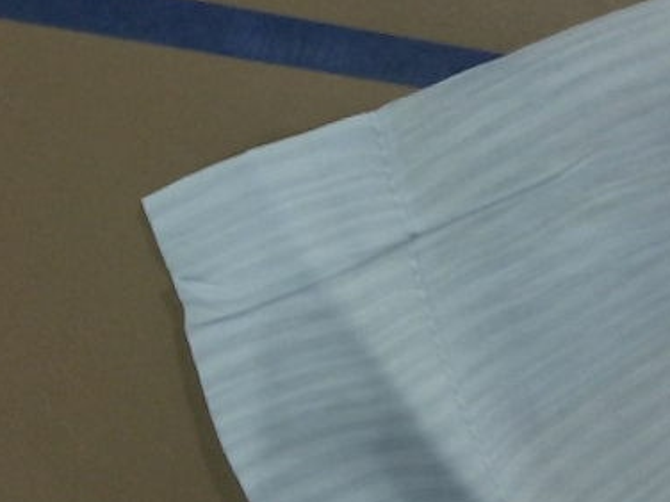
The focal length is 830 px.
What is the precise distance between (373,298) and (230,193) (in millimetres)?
35

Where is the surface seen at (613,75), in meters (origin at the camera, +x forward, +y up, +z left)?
(0.176, 0.037, -0.059)

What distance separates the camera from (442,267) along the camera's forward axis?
0.168 meters

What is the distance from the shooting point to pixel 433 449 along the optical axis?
16.5cm

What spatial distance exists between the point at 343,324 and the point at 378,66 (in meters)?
0.052

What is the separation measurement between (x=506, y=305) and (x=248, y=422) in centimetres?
5.7

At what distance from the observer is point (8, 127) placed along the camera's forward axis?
0.487ft

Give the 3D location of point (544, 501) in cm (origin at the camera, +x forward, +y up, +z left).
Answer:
(17.2, -5.1, -4.3)

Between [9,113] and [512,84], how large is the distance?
0.099 m

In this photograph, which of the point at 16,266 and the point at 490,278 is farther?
the point at 490,278

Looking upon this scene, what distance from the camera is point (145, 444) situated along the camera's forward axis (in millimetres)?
154

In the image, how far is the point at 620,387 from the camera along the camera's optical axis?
0.177m

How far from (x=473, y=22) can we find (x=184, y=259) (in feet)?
0.249

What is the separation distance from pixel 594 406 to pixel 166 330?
0.090 metres

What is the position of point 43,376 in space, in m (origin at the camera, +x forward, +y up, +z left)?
(0.150, -0.023, 0.053)

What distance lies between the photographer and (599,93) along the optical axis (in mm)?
176

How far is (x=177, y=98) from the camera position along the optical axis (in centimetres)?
15.5

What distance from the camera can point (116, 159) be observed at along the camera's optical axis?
153 millimetres

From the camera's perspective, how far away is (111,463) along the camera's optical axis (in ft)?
0.500

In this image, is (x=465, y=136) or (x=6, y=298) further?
(x=465, y=136)

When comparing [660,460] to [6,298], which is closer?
[6,298]
